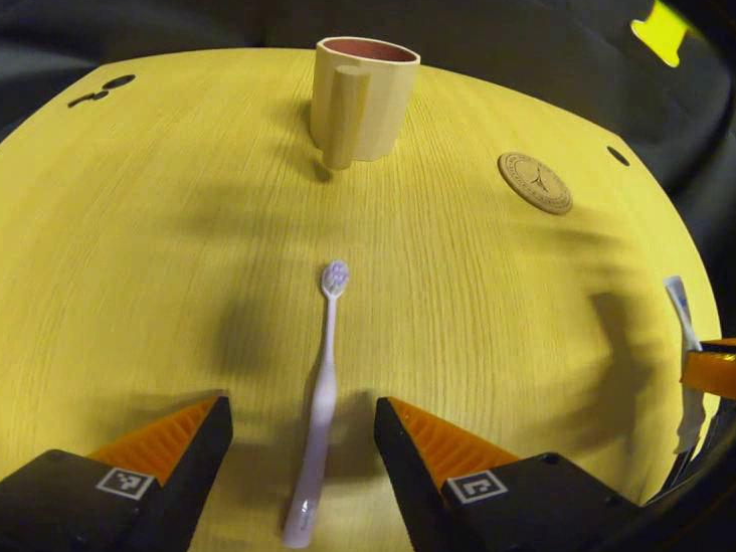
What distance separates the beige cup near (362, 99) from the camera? I'd say 0.165 meters.
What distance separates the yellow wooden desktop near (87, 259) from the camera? I'd say 0.150 meters.
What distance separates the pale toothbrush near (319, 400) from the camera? I'd say 0.141 meters.
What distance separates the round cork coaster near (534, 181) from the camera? I'd say 0.290 meters.
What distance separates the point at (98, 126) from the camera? I'd say 0.220 meters.
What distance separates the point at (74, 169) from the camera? I'd say 0.184 meters.
